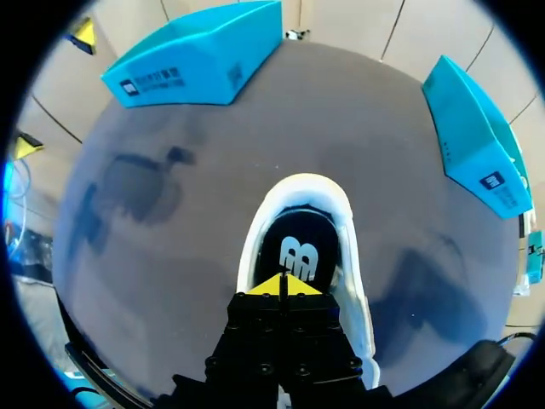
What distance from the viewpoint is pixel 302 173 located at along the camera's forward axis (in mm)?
223

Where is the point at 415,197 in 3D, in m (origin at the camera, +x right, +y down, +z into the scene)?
(0.196, -0.019, 0.218)

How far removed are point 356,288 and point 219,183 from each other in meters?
0.195

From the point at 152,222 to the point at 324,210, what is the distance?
23.6cm

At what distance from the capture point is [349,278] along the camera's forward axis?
0.110 m

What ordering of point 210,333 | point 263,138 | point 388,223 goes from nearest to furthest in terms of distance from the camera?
1. point 210,333
2. point 388,223
3. point 263,138

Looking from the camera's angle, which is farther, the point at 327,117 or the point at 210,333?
the point at 327,117

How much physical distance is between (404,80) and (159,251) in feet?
2.090

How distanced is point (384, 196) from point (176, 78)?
0.374 metres

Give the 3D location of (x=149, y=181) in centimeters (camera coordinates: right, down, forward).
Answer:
(-21.3, -4.4, 22.3)

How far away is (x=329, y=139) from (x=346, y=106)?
8.5 cm

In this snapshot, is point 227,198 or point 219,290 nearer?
point 219,290

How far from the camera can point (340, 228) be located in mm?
113

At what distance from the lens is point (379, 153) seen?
23.4 centimetres

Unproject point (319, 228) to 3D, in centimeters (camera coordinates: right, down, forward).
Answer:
(2.3, 1.3, 11.7)

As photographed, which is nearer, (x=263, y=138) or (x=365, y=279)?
(x=365, y=279)

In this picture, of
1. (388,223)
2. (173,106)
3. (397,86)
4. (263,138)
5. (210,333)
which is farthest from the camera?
(397,86)

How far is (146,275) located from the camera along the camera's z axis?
0.615ft

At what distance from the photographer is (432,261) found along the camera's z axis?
0.194 m

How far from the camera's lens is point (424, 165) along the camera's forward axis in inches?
9.13

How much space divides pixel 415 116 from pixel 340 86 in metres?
0.173

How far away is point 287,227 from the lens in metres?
0.119

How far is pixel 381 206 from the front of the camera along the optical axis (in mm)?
214
